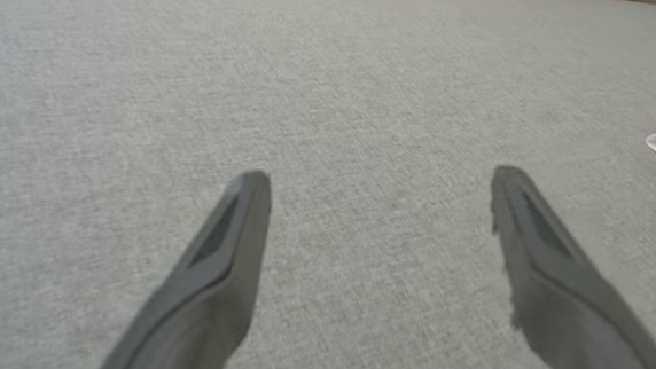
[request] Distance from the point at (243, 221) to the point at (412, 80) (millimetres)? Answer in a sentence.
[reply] A straight line from the point at (412, 80) to the point at (243, 221) would be 187 millimetres long.
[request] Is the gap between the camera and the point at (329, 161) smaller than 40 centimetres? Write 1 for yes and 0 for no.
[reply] 1
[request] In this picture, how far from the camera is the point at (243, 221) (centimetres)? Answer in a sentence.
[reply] Looking through the camera, the point at (243, 221) is about 9.1 centimetres away.
